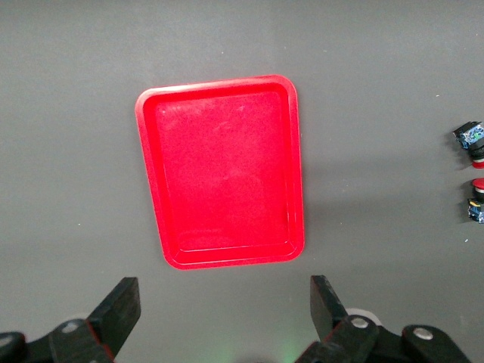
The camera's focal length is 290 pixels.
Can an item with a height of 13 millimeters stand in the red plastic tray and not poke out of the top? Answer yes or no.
yes
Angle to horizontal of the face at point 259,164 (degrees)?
about 0 degrees
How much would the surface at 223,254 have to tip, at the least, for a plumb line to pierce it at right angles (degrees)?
about 63 degrees
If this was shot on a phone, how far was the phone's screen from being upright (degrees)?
about 75 degrees
